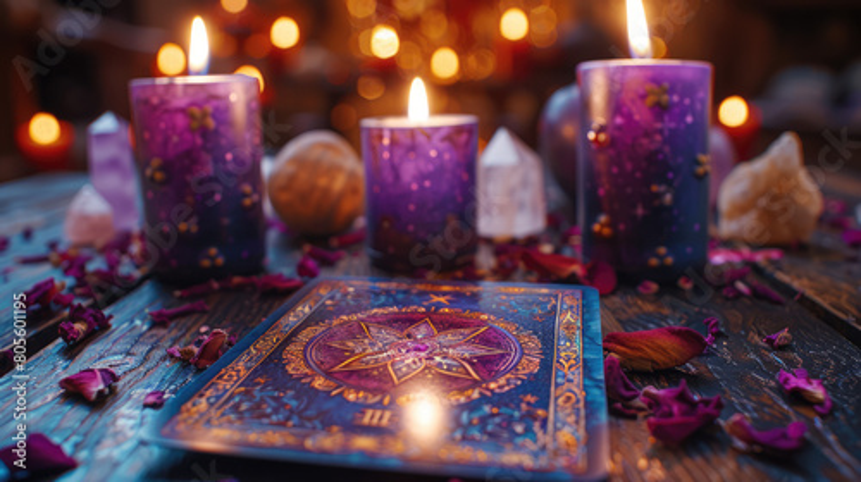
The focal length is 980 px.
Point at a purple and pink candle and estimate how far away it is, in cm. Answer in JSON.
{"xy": [198, 174], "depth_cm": 40.7}
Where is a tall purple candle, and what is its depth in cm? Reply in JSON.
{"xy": [644, 164], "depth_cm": 39.6}
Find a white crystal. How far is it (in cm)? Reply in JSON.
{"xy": [510, 188], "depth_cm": 47.5}
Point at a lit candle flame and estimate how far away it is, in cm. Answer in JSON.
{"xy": [198, 49], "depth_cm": 41.5}
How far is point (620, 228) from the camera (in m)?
0.40
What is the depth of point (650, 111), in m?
0.39
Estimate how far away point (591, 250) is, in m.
0.42
